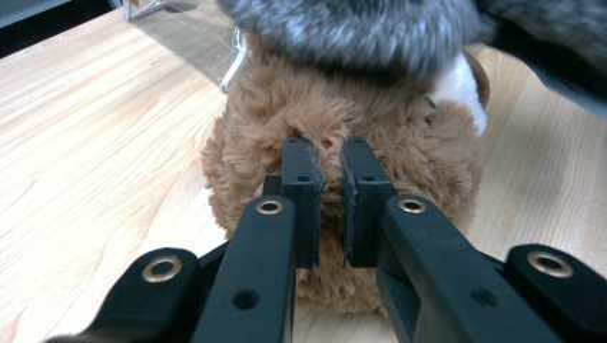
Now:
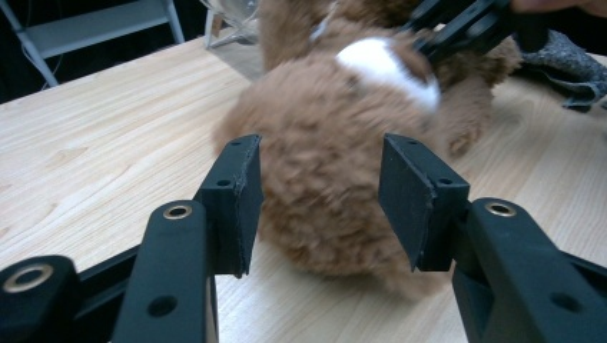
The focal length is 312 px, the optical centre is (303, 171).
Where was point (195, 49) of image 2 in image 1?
[114, 23]
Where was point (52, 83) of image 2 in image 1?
out of view
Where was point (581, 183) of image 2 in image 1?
[550, 146]
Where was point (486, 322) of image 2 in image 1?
on the gripper
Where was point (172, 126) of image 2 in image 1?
[87, 124]
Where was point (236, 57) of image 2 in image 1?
[164, 29]
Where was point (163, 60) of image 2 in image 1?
[76, 40]
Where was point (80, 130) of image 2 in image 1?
out of view
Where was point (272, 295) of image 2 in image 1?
hidden
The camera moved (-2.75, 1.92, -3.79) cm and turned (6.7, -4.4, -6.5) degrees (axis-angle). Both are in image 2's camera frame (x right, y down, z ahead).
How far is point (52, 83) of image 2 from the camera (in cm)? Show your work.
Same point in image 1: out of view, so can't triangulate
Estimated depth ~ 160.6 cm
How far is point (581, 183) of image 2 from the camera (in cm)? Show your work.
Same point in image 1: (550, 146)
Lens distortion: small
Without the rotation = (550, 146) rotated by (-6.7, 4.4, 6.5) degrees = (592, 214)
Disparity in y = 214 - 183 = 31 px
Pixels from centre = 214 - 171 = 43 px
Depth = (focal length * move down - pixels from centre * move ahead) / disparity = (312 * 1.92 - 43 * (-3.79)) / 31 = (599.04 - (-162.97)) / 31 = 762.01 / 31 = 24.6 cm
